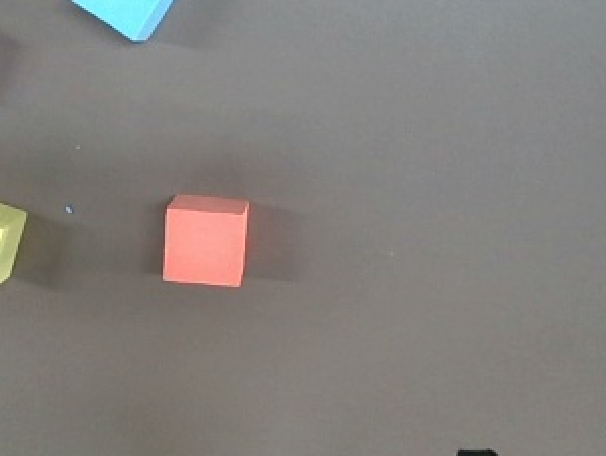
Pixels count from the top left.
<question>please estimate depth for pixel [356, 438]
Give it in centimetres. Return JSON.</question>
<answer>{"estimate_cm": 72.2}</answer>
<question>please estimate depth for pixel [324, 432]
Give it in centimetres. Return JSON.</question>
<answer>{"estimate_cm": 72.0}</answer>
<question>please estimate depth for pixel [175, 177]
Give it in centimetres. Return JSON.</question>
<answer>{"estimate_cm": 66.2}</answer>
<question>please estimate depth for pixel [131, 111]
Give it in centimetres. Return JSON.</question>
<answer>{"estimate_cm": 64.8}</answer>
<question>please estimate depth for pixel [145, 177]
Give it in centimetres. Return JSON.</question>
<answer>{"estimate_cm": 66.2}</answer>
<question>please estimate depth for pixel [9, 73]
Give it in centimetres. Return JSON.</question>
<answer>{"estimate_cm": 63.9}</answer>
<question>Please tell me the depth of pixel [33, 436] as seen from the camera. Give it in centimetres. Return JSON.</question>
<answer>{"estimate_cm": 72.0}</answer>
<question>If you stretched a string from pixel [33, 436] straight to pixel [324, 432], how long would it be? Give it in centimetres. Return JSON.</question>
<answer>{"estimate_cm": 26.9}</answer>
